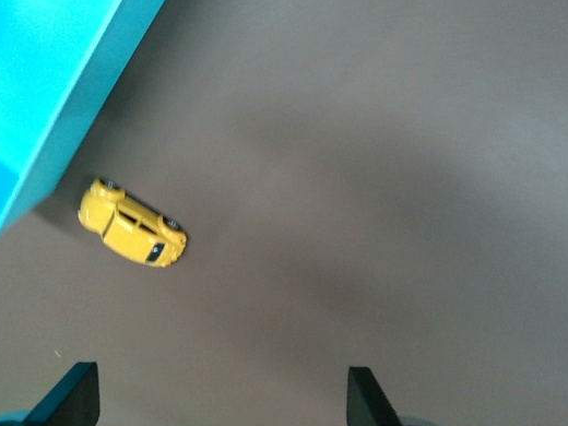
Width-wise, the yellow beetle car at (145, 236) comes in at 5.1 cm.
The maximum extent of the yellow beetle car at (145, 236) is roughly 10.4 cm.
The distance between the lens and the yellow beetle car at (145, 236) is 38.7 cm.
